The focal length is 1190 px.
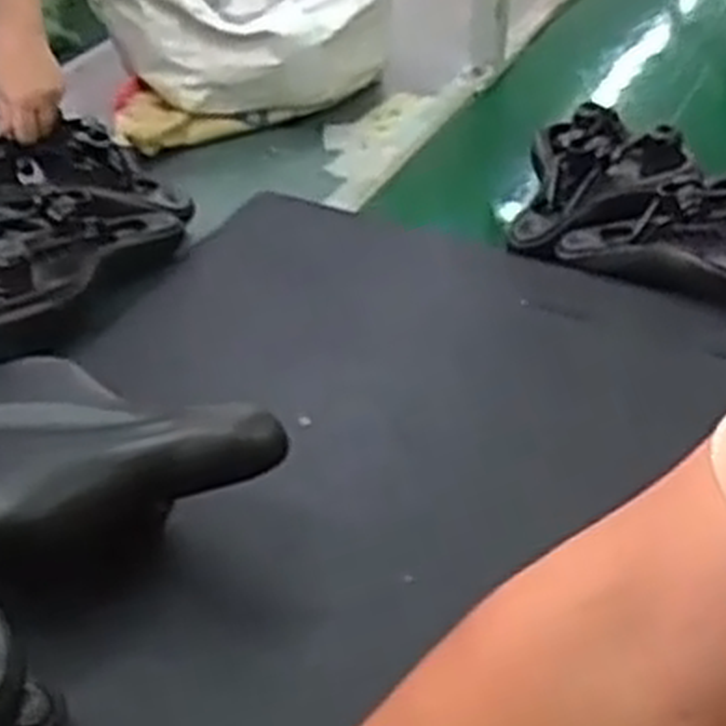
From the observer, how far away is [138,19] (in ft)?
4.552

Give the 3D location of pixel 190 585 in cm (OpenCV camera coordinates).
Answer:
(-12.1, 15.6, 83.7)

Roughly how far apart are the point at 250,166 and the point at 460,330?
412 mm

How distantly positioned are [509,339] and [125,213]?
41.7cm

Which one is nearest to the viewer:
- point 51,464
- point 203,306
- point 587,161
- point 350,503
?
point 51,464

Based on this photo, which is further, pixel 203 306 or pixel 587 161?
pixel 587 161

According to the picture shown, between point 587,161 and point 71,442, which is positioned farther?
point 587,161

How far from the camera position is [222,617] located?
82.6 cm

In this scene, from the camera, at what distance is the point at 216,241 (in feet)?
3.968

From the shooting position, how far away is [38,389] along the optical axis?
2.863ft

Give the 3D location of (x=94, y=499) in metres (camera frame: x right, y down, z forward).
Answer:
(-0.183, 0.093, 0.808)

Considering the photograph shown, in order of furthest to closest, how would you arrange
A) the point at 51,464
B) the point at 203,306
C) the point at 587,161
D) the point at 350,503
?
the point at 587,161 → the point at 203,306 → the point at 350,503 → the point at 51,464

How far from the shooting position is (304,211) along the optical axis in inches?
50.54

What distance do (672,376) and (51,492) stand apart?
516 millimetres

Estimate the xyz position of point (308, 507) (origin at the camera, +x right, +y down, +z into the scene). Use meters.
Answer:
(-0.042, 0.109, 0.902)

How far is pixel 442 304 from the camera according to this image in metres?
1.120

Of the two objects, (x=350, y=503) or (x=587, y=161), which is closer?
(x=350, y=503)

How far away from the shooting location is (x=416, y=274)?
3.820 ft

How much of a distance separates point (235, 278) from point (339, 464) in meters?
0.287

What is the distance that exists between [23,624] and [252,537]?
174 millimetres

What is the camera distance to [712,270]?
3.666 feet

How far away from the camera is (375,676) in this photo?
2.638ft
